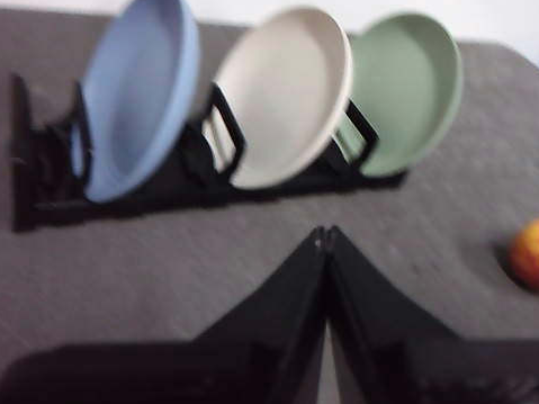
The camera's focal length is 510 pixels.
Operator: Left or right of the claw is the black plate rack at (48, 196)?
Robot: Left
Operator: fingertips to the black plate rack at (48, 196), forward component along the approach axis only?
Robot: 27.4 cm
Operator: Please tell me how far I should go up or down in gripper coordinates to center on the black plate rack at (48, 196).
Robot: Down by 12.4 cm
